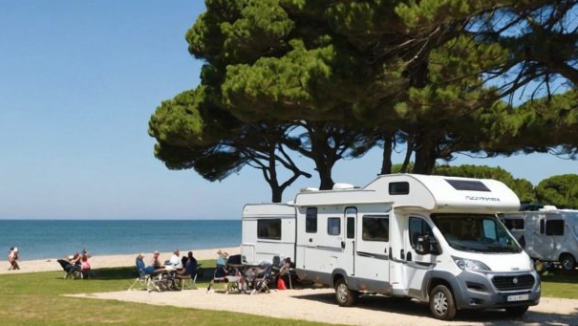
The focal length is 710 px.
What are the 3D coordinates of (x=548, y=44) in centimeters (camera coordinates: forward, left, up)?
(848, -297, 136)

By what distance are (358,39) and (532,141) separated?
39.3ft

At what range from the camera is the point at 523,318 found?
12838 millimetres

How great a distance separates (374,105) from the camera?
51.9 feet

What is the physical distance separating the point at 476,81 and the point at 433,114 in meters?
2.97

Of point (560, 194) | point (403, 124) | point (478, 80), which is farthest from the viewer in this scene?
point (560, 194)

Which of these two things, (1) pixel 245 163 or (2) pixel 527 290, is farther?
(1) pixel 245 163

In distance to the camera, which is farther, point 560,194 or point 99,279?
point 560,194

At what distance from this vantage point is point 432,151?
23000 mm

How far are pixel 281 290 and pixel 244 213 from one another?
324 centimetres

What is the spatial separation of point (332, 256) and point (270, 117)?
5628mm

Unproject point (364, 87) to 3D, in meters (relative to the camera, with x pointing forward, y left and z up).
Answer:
(12.97, -1.34, 1.36)

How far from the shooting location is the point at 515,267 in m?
12.6

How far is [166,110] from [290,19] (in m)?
5.74

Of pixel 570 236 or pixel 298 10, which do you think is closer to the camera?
pixel 298 10

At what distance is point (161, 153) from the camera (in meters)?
25.7

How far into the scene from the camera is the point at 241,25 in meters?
21.4

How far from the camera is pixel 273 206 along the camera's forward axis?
19259mm

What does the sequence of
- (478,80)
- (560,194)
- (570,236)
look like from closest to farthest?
(478,80) < (570,236) < (560,194)

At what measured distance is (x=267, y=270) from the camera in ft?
57.1

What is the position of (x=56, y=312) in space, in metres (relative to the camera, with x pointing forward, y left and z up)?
(12.65, 4.29, -2.75)

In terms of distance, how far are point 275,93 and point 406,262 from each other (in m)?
6.26

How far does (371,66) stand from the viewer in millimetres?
12515
